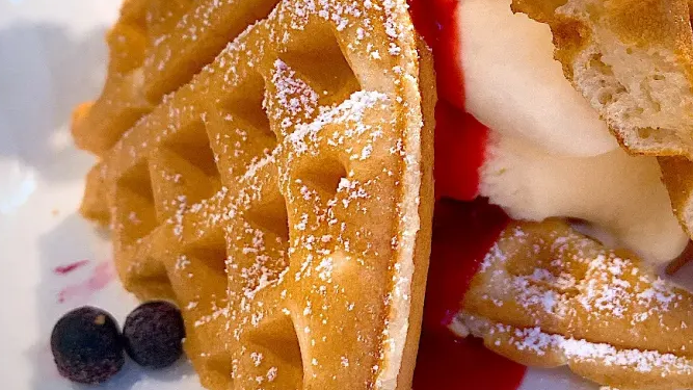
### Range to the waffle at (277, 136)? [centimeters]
roughly 21.4 centimeters

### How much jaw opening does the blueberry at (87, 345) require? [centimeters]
roughly 1.1 centimeters

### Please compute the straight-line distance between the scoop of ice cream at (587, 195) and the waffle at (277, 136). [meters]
roughly 0.051 meters

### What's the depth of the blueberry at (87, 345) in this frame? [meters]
roughly 0.222 meters

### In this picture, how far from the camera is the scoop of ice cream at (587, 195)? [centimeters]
roughly 23.2 centimeters

